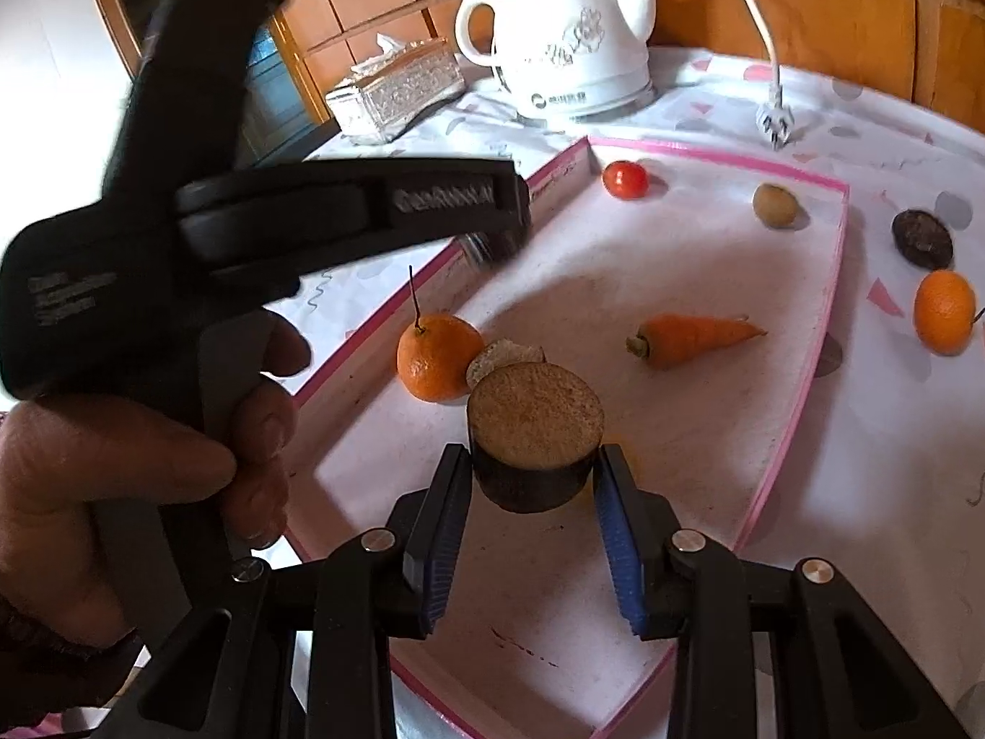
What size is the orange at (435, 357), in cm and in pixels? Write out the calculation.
Physical size ≈ 3.9 cm
Endpoints: (421, 399), (451, 315)
Apparent size = √((451 − 421)² + (399 − 315)²) = 89 px
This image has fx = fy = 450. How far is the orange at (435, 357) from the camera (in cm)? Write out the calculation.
Depth = focal length × physical size ÷ apparent size = 450 × 3.9 ÷ 89 = 19.7 cm
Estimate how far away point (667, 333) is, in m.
0.174
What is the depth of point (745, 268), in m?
0.211
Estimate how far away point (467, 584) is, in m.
0.144
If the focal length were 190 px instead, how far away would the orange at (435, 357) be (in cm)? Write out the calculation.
Depth = focal length × physical size ÷ apparent size = 190 × 3.9 ÷ 89 = 8.3 cm
